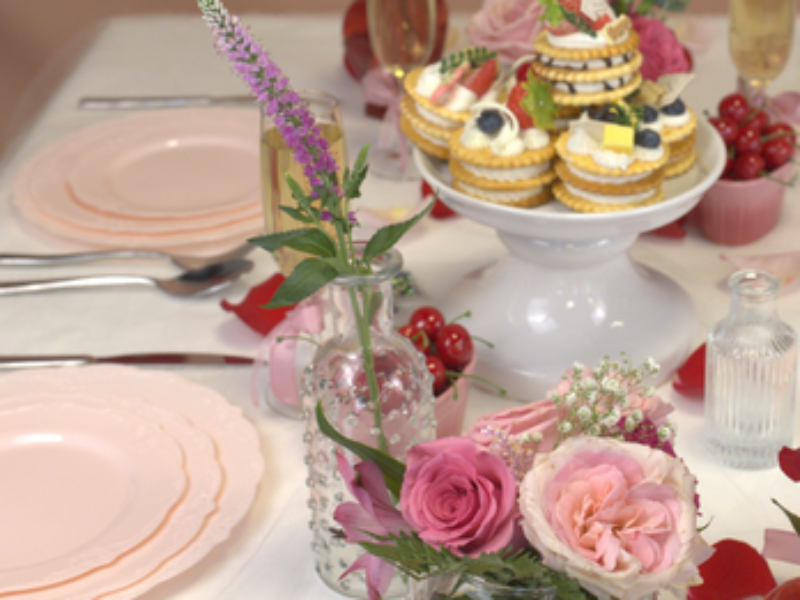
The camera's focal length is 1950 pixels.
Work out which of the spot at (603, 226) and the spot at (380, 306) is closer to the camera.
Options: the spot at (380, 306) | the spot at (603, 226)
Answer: the spot at (380, 306)
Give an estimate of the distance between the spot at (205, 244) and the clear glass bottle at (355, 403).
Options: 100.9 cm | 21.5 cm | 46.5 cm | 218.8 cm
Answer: 46.5 cm
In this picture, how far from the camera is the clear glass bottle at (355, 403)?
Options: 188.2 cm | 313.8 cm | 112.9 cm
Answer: 112.9 cm
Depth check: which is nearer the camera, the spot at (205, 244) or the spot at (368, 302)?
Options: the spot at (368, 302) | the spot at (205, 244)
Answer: the spot at (368, 302)
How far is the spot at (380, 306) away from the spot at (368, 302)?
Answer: 1.1 cm
